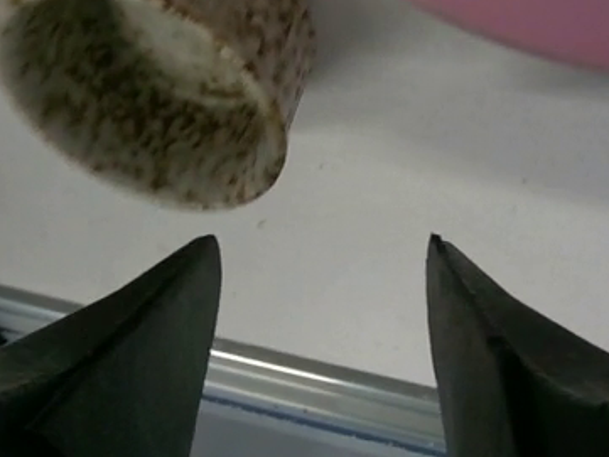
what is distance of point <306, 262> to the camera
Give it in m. 0.261 metres
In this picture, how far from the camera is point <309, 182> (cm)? 22.0 centimetres
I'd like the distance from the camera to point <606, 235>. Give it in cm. 19.7 centimetres
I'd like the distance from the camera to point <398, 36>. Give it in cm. 16.1 centimetres
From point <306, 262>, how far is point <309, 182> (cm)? 5.0 centimetres
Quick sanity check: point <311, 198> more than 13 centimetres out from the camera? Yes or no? Yes
